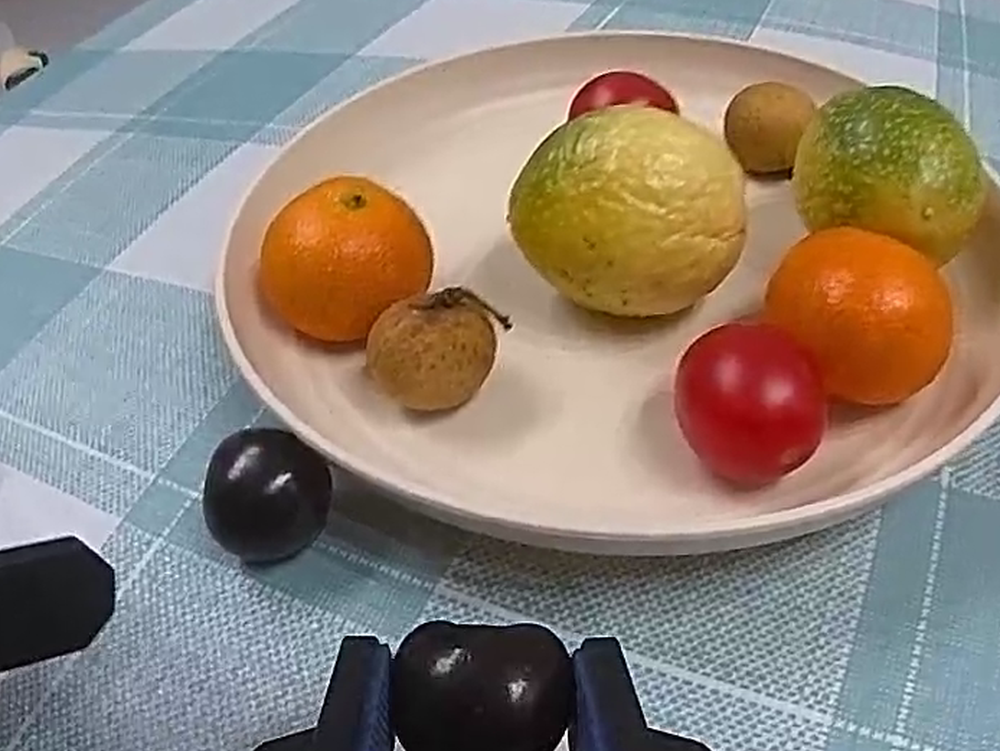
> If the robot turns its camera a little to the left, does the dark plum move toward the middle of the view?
Yes
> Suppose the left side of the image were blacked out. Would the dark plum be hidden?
Yes
